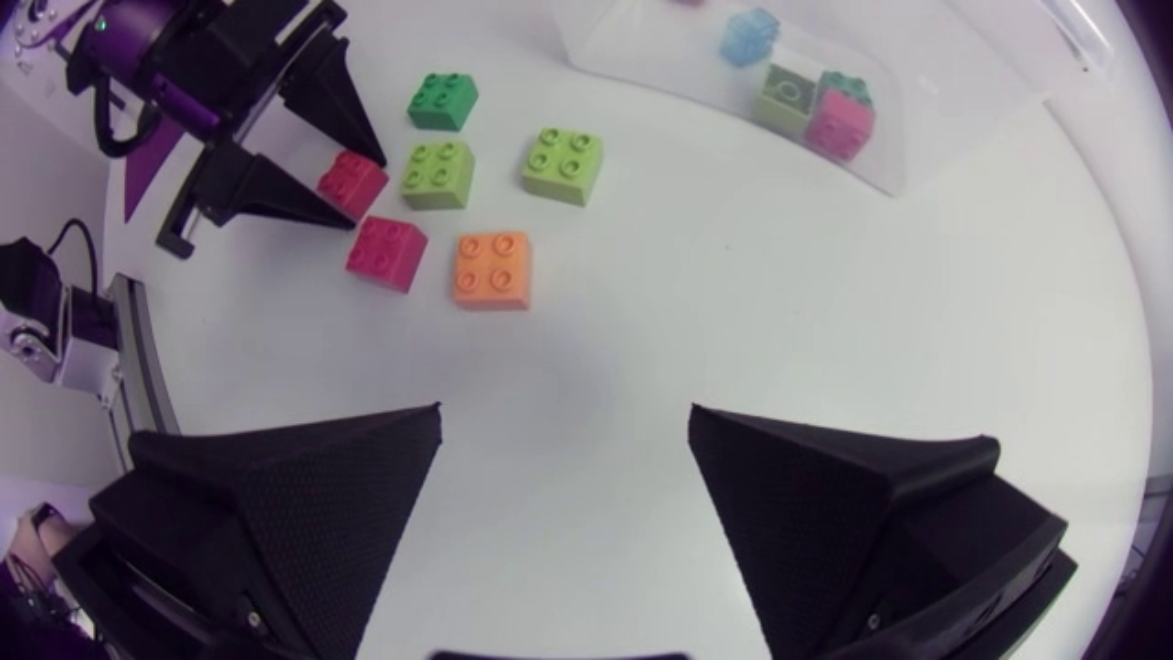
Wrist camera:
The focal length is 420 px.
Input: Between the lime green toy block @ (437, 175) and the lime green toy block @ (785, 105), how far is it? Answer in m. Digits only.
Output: 0.186
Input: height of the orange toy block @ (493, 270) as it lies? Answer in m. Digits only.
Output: 0.022
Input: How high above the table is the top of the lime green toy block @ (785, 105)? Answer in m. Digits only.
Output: 0.043
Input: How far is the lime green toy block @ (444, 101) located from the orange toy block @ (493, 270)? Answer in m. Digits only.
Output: 0.111
